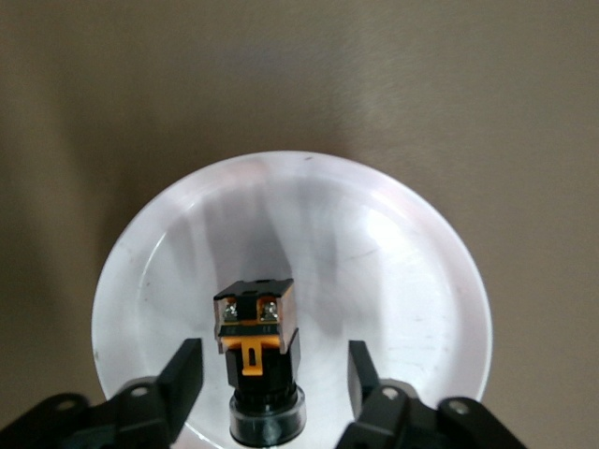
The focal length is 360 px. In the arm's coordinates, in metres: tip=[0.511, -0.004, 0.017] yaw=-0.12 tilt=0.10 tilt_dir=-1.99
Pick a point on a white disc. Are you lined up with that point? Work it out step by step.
White disc: at (386, 275)
Where the gripper would land: (277, 358)
Offset right in the picture ≈ 0.052 m
Offset up in the picture ≈ 0.030 m
Picture right, in the arm's axes = (cos(yaw), sin(yaw)) = (cos(-0.12), sin(-0.12)) = (0.993, -0.120)
Picture up, in the arm's axes = (-sin(yaw), cos(yaw)) = (0.120, 0.993)
Move = offset right · picture right + offset up · picture up = 0.052 · (0.993, -0.120) + 0.030 · (0.120, 0.993) = (0.055, 0.024) m
Goal = tip + move = (0.511, -0.004) + (0.055, 0.024) = (0.566, 0.020) m
Distance to move = √(0.055² + 0.024²) = 0.060 m
Lined up (within 0.02 m)? 0.060 ≥ 0.02, so no
